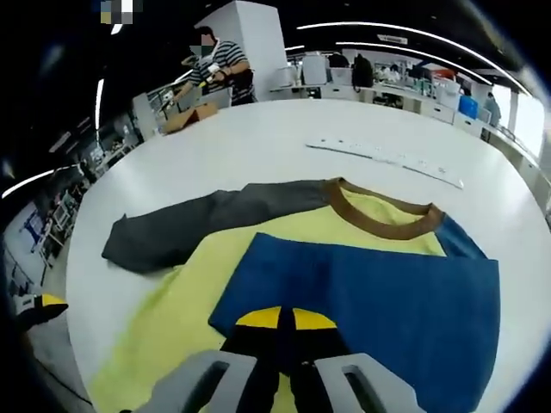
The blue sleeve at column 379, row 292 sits 11.0cm from the camera.
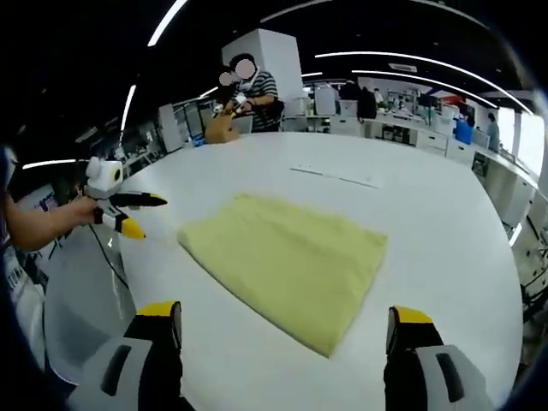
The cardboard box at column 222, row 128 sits 115.6cm from the camera.
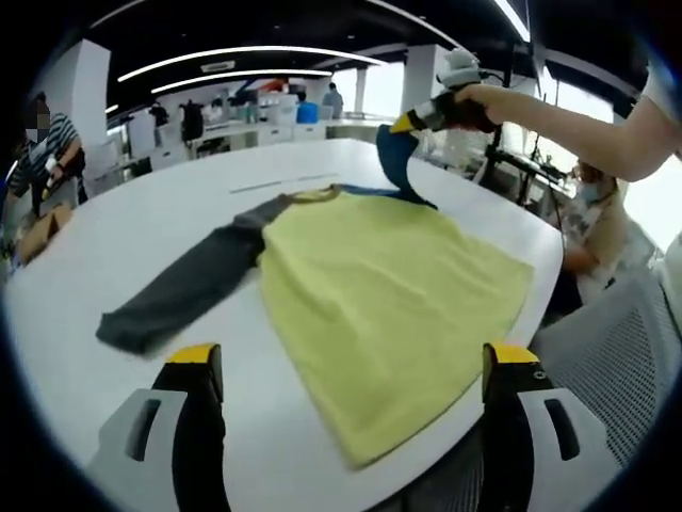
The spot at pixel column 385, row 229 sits 35.7cm from the camera.
